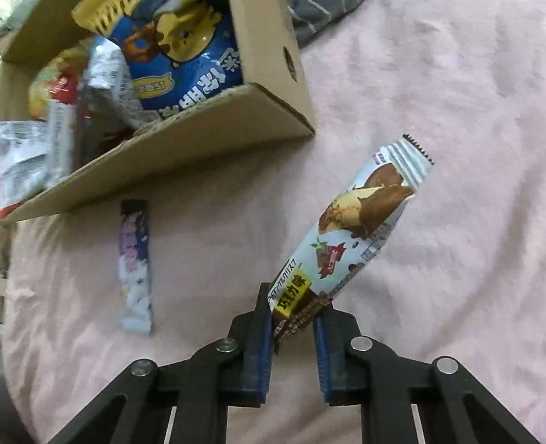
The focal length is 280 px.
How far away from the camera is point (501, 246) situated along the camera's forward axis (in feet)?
0.31

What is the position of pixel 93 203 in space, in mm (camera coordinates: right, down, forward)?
(-157, -15, 208)

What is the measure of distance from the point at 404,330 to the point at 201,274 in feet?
0.37

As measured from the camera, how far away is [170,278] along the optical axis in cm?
16.4

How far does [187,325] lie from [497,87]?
0.757 ft

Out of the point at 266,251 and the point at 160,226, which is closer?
the point at 266,251

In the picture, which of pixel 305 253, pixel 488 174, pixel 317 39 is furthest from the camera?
pixel 317 39

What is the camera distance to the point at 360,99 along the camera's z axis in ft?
0.47

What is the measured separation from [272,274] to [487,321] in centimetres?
10.8

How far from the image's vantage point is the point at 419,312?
107 millimetres

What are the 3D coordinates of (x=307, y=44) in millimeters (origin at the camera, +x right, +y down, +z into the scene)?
(22, -125, 169)

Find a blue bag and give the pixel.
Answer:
(177, 30)

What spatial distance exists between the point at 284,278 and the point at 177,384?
4.7 centimetres

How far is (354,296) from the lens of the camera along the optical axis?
0.12 meters

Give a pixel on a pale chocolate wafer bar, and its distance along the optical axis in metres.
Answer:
(364,217), 0.071 metres

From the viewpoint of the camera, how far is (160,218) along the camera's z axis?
176 mm

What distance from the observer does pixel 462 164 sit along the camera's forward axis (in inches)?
4.47

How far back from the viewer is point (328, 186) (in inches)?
5.43

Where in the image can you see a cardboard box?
[213,130]
